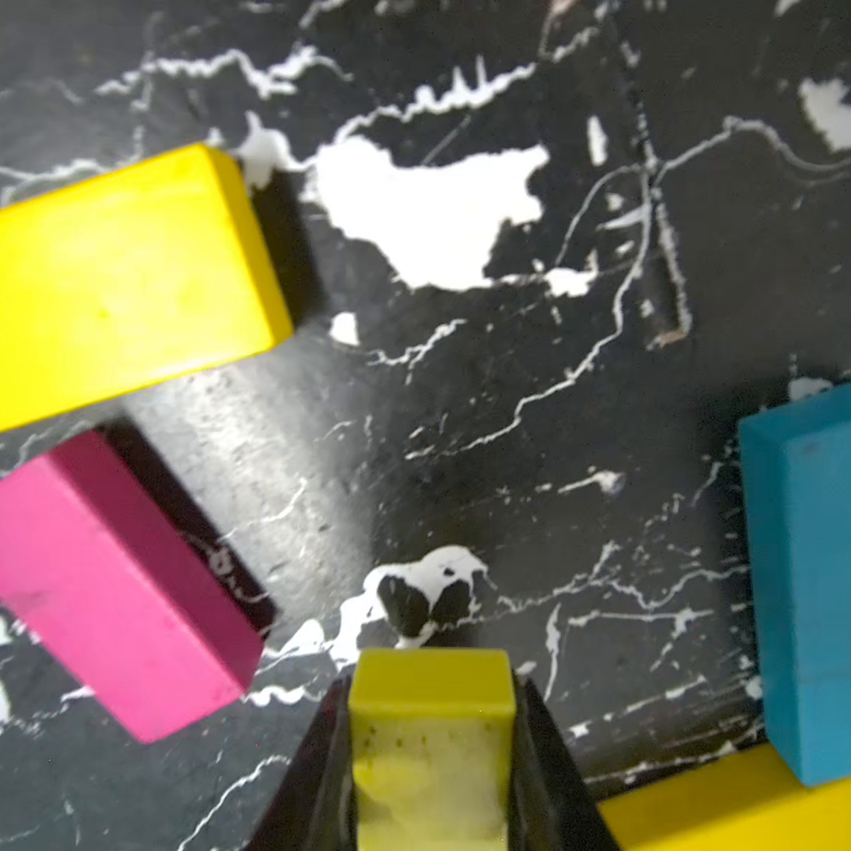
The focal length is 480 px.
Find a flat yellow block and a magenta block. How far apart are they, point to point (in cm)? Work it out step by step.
Flat yellow block: pixel (74, 286), depth ≈ 7.6 cm
Magenta block: pixel (102, 581), depth ≈ 9.3 cm
Difference in the image plane ≈ 5.0 cm
Depth difference = 9.3 − 7.6 = 1.7 cm
Straight-line distance = √(difference in the image plane² + depth difference²) = √(5.0² + 1.7²) = 5.3 cm
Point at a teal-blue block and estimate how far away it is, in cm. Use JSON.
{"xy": [839, 574], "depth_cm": 9.9}
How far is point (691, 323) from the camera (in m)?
0.097
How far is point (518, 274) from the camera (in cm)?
9.2
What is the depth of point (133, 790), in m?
0.130
